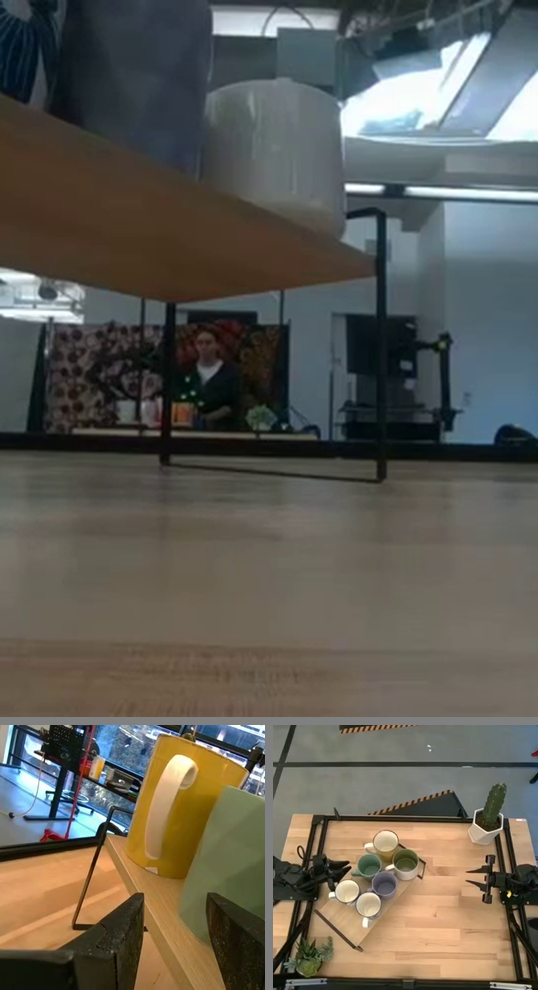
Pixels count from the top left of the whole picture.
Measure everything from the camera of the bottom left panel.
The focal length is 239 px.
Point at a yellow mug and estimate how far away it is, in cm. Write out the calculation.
Location: (183, 806)
Endpoints: (150, 867), (205, 748)
Size in pixels = √((205 - 150)² + (867 - 748)²) = 131 px
Actual size ≈ 11.5 cm
Distance = focal length × actual size / size in pixels = 239 × 11.5 / 131 = 21.0 cm
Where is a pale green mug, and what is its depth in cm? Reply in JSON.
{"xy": [260, 872], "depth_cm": 13.3}
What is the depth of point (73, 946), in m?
0.060
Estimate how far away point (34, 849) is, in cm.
45.5
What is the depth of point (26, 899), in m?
0.346
